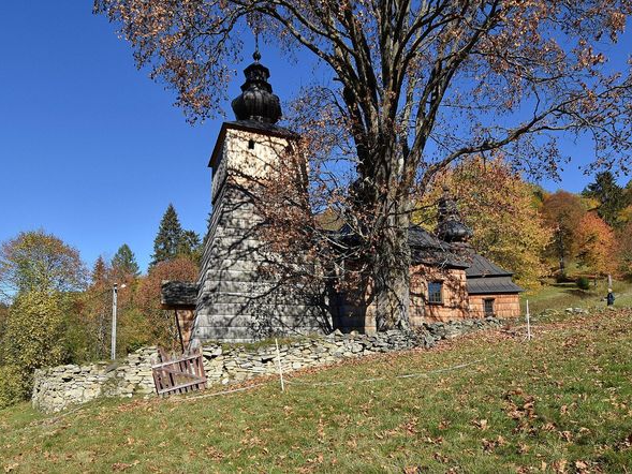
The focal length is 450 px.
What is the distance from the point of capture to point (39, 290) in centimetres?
3306

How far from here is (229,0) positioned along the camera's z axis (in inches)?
552

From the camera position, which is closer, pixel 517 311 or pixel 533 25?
pixel 533 25

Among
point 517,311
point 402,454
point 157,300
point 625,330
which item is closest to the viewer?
point 402,454

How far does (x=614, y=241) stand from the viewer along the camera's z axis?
49.5 meters

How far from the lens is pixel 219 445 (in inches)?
273

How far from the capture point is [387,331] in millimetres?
14377

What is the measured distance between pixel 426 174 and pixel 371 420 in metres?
9.79

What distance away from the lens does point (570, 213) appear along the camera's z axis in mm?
55125

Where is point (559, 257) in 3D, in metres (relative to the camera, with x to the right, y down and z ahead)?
(30.55, 2.62, 56.50)

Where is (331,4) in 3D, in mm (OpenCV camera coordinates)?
(450, -6939, 13497)

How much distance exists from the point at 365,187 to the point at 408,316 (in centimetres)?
459

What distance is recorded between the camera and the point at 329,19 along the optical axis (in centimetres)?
1475

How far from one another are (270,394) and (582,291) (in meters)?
46.6

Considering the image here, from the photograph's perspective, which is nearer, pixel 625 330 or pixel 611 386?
pixel 611 386

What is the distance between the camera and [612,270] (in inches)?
1913

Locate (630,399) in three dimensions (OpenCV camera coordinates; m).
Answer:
(3.95, 2.04, 5.66)

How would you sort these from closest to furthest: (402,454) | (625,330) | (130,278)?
1. (402,454)
2. (625,330)
3. (130,278)

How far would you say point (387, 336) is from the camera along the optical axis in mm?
14206

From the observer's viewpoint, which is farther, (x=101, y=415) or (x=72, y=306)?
(x=72, y=306)

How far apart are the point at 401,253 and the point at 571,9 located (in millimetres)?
8880

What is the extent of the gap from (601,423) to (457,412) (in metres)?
1.81

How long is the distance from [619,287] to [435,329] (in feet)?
126
